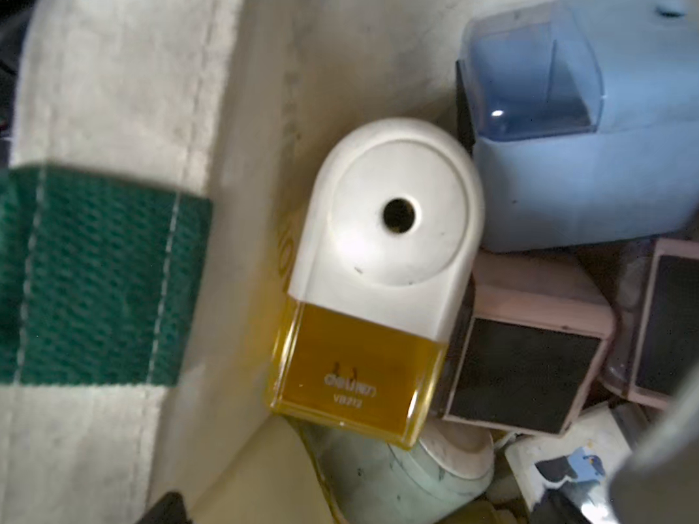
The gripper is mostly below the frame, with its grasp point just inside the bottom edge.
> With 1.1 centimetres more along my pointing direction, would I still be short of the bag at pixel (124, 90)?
yes
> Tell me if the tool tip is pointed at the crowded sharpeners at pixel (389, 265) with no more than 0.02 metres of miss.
no
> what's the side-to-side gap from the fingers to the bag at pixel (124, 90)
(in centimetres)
4.5 to the left
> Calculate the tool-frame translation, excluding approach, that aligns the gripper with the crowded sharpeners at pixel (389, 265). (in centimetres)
0.4 to the right and 4.0 up
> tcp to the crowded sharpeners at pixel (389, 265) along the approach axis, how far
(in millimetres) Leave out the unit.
37
